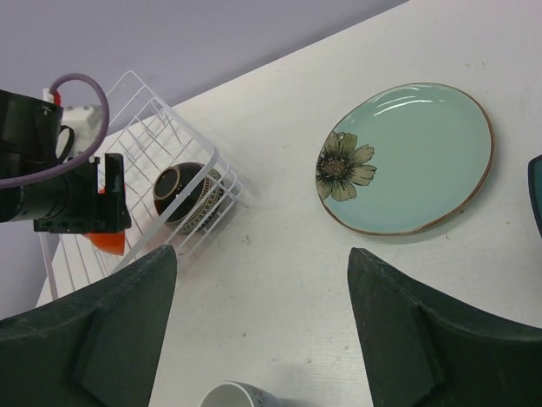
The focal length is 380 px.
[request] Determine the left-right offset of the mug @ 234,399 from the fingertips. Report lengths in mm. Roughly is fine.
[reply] It comes to 29 millimetres to the left.
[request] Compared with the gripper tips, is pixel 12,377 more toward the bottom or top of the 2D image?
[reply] Pixel 12,377 is closer to the bottom edge than the gripper tips.
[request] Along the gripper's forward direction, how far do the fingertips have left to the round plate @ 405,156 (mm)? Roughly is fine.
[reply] Still 245 millimetres.
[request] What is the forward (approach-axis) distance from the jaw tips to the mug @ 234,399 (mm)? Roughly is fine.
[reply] Around 7 millimetres forward.
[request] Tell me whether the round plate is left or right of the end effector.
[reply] Right for the round plate.
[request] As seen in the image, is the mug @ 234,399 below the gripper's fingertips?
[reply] Yes.
